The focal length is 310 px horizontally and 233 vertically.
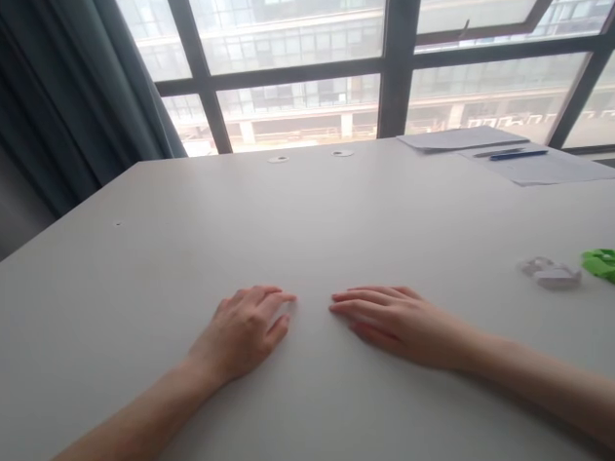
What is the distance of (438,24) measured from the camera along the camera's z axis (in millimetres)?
1451

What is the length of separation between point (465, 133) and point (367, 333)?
929 millimetres

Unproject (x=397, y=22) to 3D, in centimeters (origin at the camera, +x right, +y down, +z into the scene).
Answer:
(32.3, -101.4, 111.4)

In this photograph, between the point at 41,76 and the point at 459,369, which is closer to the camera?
the point at 459,369

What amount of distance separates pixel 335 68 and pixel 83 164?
1.174 metres

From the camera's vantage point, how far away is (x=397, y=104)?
51.58 inches

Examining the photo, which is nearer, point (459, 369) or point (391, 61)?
point (459, 369)

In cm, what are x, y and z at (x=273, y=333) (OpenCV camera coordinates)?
(-3.8, 14.7, 32.7)

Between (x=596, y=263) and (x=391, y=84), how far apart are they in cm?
119.4

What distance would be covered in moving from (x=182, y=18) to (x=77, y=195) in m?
1.007

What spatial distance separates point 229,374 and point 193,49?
1.440 metres

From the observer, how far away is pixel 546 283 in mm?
399

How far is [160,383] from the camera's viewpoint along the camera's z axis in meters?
0.257

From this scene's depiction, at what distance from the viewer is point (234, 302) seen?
1.143 feet

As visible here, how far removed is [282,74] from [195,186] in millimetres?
747

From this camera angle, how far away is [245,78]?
1.204 metres

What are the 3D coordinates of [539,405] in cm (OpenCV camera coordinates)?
(17.7, 17.9, 25.5)

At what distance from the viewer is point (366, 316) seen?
330 mm

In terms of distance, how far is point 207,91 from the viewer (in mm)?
1225

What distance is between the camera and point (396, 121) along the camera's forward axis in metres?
1.382
